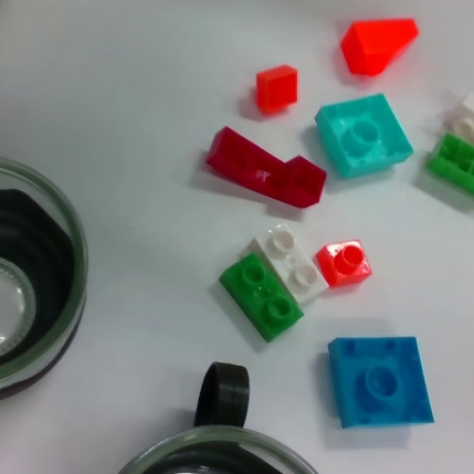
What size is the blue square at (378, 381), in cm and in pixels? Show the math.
Physical size ≈ 3.2 cm
Endpoints: (334, 384), (423, 378)
Size in the image = √((423 − 334)² + (384 − 378)²) = 89 px
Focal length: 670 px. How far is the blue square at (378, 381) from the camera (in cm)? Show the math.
Depth = focal length × physical size ÷ size in the image = 670 × 3.2 ÷ 89 = 24.1 cm
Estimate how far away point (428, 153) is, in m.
0.30
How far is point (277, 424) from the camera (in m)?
0.24
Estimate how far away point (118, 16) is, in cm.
30.9
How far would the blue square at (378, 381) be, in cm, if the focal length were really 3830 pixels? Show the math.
Depth = focal length × physical size ÷ size in the image = 3830 × 3.2 ÷ 89 = 137.7 cm
